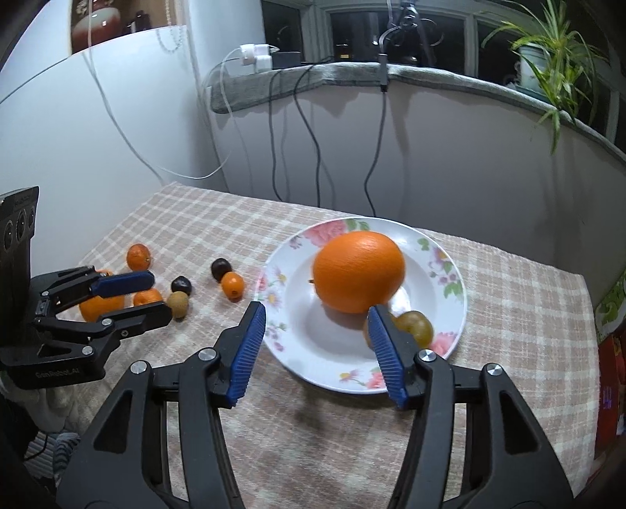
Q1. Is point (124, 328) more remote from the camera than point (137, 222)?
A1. no

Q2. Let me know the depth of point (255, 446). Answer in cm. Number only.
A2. 12

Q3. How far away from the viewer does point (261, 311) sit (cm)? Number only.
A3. 11

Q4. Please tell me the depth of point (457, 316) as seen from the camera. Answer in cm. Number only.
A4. 16

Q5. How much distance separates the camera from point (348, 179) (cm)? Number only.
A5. 49

